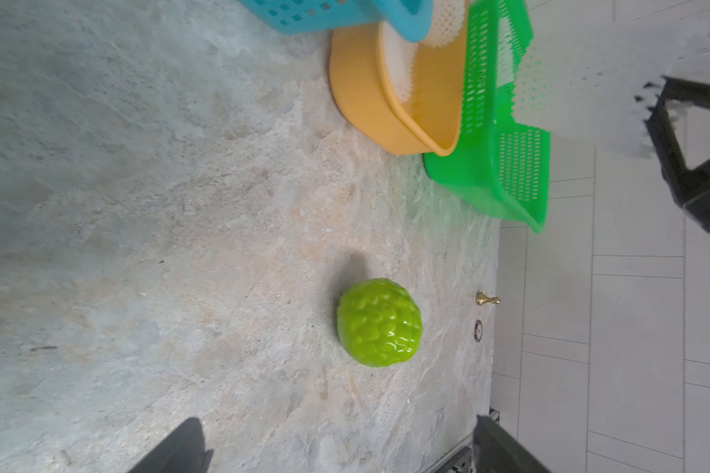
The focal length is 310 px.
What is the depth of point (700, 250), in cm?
53.9
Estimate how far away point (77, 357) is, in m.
0.148
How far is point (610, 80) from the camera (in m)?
0.231
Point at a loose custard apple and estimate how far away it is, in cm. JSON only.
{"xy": [379, 323], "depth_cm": 24.8}
